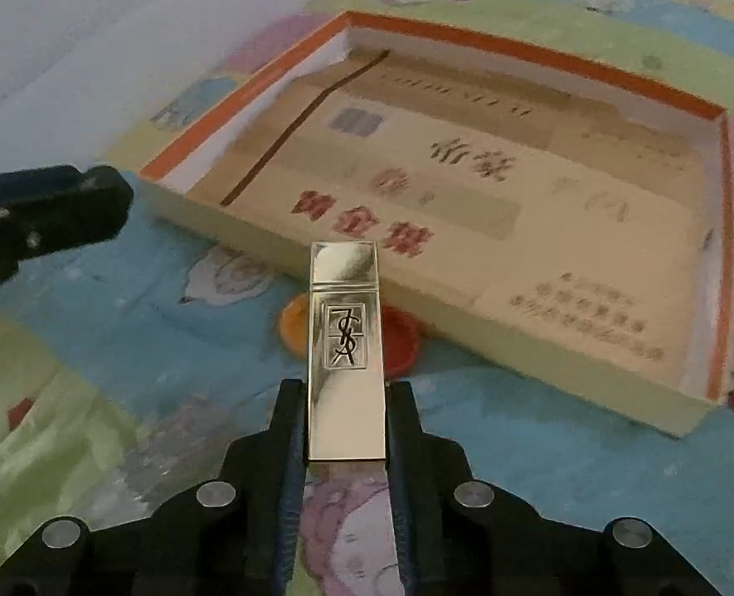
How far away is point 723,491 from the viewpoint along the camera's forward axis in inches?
6.46

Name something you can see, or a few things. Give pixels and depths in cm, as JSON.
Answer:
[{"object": "gold lipstick case", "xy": [347, 349], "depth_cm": 12.1}]

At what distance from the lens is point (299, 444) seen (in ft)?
0.316

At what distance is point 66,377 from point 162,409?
0.197ft

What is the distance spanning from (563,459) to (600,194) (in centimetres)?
15.1

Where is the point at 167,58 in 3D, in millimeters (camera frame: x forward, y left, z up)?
(354, 159, 190)

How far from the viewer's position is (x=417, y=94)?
1.066 ft

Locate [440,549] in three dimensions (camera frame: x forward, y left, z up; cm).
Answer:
(6.8, -1.1, -3.7)

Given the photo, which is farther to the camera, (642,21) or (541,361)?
(642,21)

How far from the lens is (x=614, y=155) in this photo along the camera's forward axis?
0.281 meters

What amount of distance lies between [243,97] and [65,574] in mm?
305

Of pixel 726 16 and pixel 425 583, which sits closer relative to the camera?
pixel 425 583

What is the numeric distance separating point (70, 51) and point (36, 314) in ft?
0.588

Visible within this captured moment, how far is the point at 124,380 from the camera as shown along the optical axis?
0.710 ft

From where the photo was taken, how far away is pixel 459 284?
235 millimetres

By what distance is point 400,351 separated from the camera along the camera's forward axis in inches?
8.29

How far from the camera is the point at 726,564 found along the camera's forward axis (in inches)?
5.74

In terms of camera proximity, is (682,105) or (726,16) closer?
(682,105)
